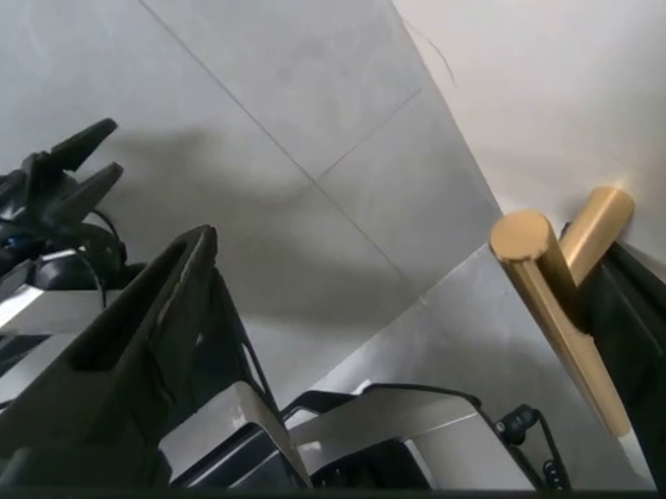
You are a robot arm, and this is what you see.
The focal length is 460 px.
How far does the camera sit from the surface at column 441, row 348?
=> Approximately 80.6cm
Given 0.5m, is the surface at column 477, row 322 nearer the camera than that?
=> No
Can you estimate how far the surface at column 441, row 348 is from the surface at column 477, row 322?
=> Approximately 7.9cm
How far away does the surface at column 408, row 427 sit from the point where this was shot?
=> Approximately 53.3cm
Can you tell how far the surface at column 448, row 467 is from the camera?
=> Approximately 48.1cm
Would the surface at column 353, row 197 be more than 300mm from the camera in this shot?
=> Yes
